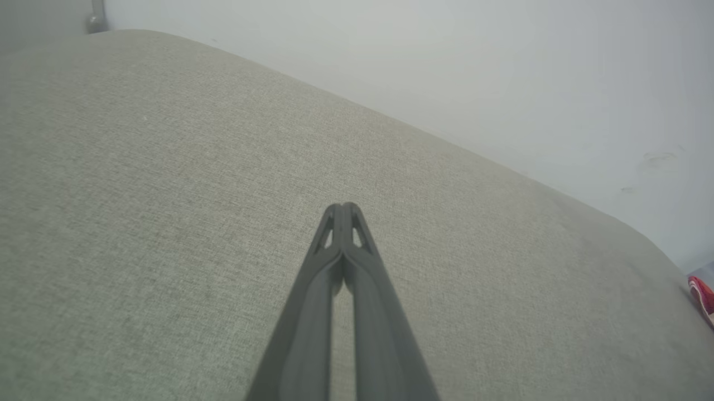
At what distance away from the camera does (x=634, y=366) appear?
24.6cm

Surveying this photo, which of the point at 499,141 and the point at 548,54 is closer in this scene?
the point at 548,54

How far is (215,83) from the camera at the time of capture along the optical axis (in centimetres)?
32.8

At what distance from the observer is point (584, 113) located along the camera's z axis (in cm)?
61.1

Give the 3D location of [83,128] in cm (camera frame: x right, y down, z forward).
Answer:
(-22.1, -5.2, 20.7)

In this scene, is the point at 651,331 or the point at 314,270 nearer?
the point at 314,270

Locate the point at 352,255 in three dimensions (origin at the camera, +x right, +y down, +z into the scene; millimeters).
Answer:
(-1, 19, 80)

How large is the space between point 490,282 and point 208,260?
0.24 m

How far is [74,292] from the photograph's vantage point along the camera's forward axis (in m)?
0.14

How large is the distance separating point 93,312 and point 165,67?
0.30 m

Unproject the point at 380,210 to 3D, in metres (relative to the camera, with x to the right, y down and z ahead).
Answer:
(0.022, 0.018, 0.260)

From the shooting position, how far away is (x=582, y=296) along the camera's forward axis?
0.933 feet

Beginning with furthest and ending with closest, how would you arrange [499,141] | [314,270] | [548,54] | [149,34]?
[499,141] > [548,54] > [149,34] > [314,270]

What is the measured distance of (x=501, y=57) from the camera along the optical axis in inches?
22.26

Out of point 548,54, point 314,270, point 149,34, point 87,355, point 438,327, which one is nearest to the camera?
point 314,270

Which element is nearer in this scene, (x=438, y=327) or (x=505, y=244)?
(x=438, y=327)

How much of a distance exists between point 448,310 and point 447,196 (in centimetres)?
14.5

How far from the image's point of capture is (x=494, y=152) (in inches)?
27.39

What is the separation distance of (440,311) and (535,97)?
1.983 feet

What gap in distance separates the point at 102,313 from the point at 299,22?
61.7cm

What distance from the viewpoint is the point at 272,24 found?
0.59m

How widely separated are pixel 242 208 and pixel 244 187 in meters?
0.02

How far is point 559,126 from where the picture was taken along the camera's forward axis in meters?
0.64
